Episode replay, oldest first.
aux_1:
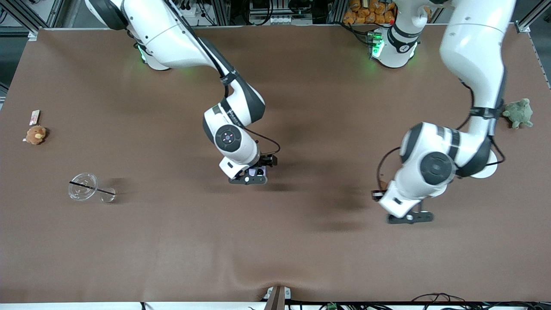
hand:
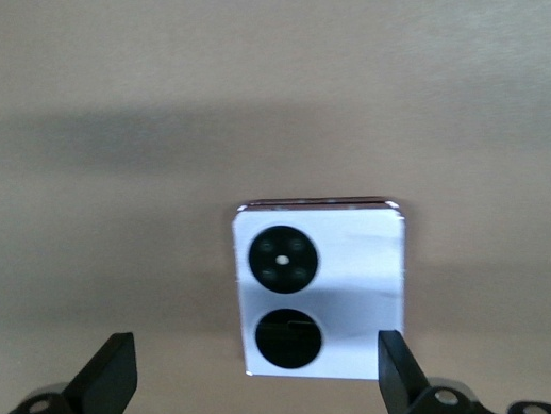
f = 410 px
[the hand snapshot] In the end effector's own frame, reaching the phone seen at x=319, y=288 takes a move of 2.7 centimetres right, 1.2 centimetres up and 2.2 centimetres forward.
